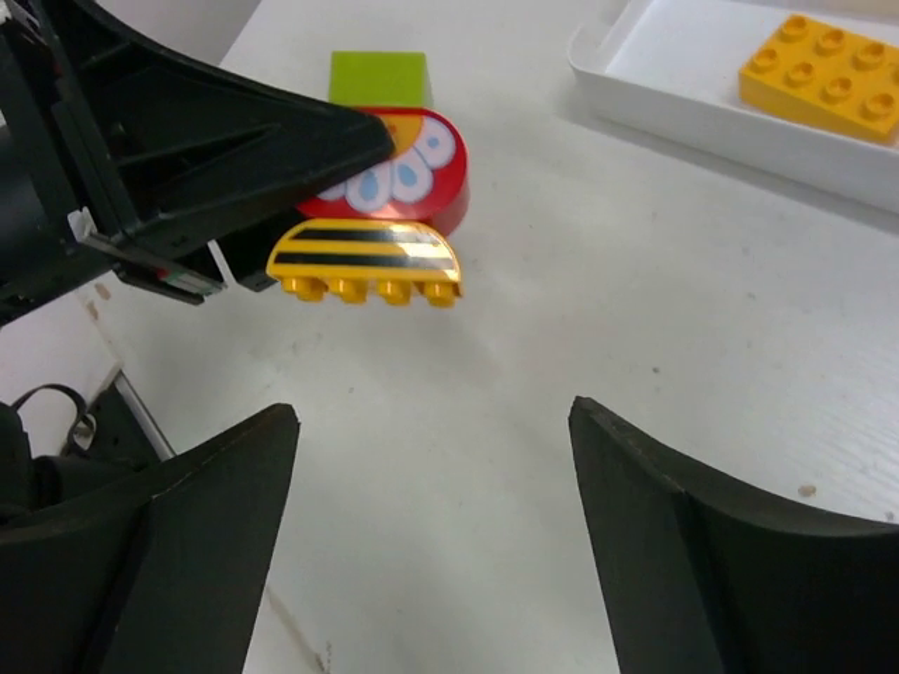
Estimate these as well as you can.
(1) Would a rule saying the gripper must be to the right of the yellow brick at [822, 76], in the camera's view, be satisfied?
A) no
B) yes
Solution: A
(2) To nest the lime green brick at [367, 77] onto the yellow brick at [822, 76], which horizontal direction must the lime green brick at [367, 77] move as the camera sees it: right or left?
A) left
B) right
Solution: B
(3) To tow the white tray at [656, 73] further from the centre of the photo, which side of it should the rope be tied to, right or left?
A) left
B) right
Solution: B
